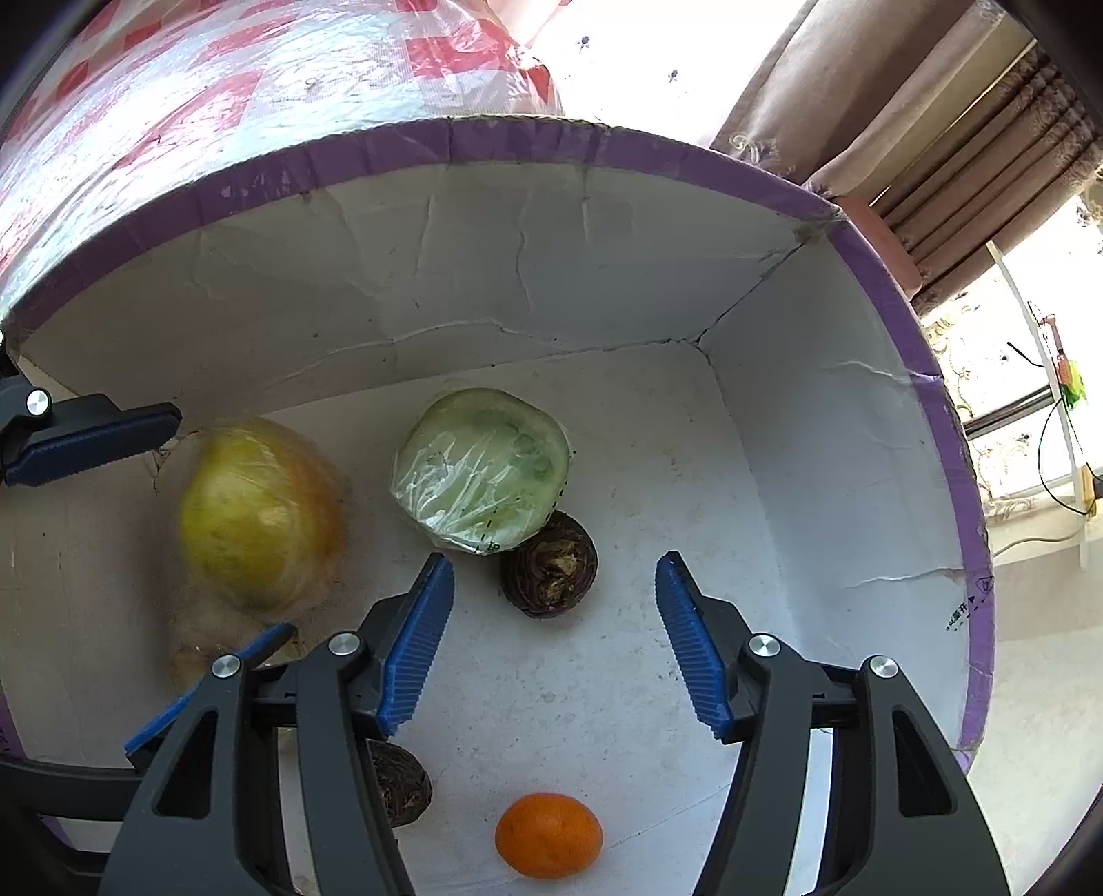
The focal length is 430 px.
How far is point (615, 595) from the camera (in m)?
0.172
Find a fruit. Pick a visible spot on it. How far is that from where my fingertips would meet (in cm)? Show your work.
Where the fingertips would meet: pixel (558, 574), depth ≈ 12.9 cm
Fruit: pixel (549, 571), depth ≈ 14.5 cm
Ahead = object depth - fingertip depth = 14.5 - 12.9 = 1.6 cm
Right of the fingertips ≈ -0.3 cm
Down from the fingertips ≈ 0.3 cm
Total distance = √(ahead² + right² + down²) = √(1.6² + (-0.3)² + 0.3²) = 1.7 cm
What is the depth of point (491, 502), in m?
0.133
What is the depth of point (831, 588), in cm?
17.0
